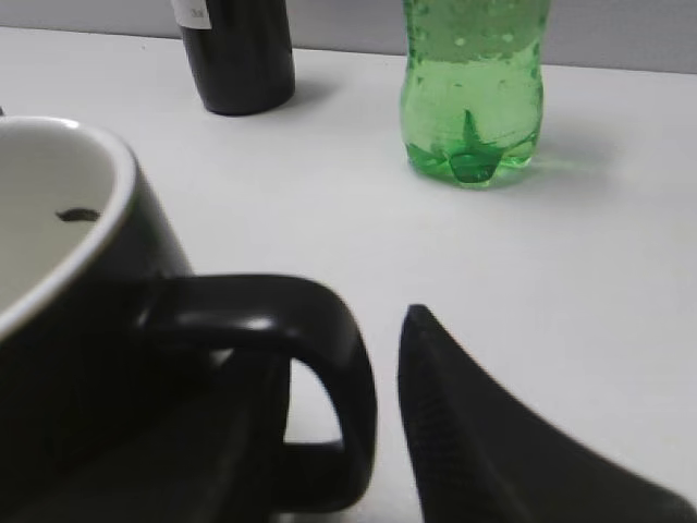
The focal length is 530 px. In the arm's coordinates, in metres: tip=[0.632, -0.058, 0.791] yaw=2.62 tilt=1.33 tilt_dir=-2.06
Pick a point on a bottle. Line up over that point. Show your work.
Bottle: at (473, 86)
Spot straight below the gripper: (360, 432)
Offset right in the image ~ 0.051 m
Offset up in the image ~ 0.112 m
Image right, in the arm's axes = (cos(yaw), sin(yaw)) = (cos(2.62), sin(2.62)) = (-0.867, 0.498)
Image up, in the arm's axes = (-sin(yaw), cos(yaw)) = (-0.498, -0.867)
Move = offset right * image right + offset up * image up = 0.051 * (-0.867, 0.498) + 0.112 * (-0.498, -0.867) = (-0.100, -0.072) m
Target = tip + move = (0.632, -0.058) + (-0.100, -0.072) = (0.532, -0.130) m
Distance to move = sqrt((-0.100)**2 + (-0.072)**2) = 0.123 m
Lined up before moving (within 0.02 m)? 0.123 >= 0.02, so no
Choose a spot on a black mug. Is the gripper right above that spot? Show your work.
Black mug: at (134, 335)
Spot straight below the gripper: (360, 432)
Offset right in the image ~ -0.028 m
Offset up in the image ~ -0.023 m, after correcting for the viewing angle (in raw pixels, the point is above the landing spot)
Image right, in the arm's axes = (cos(yaw), sin(yaw)) = (cos(2.62), sin(2.62)) = (-0.867, 0.498)
Image up, in the arm's axes = (-sin(yaw), cos(yaw)) = (-0.498, -0.867)
Move = offset right * image right + offset up * image up = -0.028 * (-0.867, 0.498) + (-0.023) * (-0.498, -0.867) = (0.036, 0.006) m
Target = tip + move = (0.632, -0.058) + (0.036, 0.006) = (0.668, -0.052) m
Distance to move = sqrt(0.036**2 + 0.006**2) = 0.036 m
Lined up (within 0.02 m)? 0.036 >= 0.02, so no
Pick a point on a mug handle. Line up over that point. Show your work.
Mug handle: at (279, 315)
Spot straight below the gripper: (360, 432)
Offset right in the image ~ -0.006 m
Offset up in the image ~ -0.022 m, after correcting for the viewing angle (in raw pixels, the point is above the landing spot)
Image right, in the arm's axes = (cos(yaw), sin(yaw)) = (cos(2.62), sin(2.62)) = (-0.867, 0.498)
Image up, in the arm's axes = (-sin(yaw), cos(yaw)) = (-0.498, -0.867)
Move = offset right * image right + offset up * image up = -0.006 * (-0.867, 0.498) + (-0.022) * (-0.498, -0.867) = (0.016, 0.016) m
Target = tip + move = (0.632, -0.058) + (0.016, 0.016) = (0.648, -0.042) m
Distance to move = sqrt(0.016**2 + 0.016**2) = 0.023 m
Lined up before moving (within 0.02 m)? 0.023 >= 0.02, so no
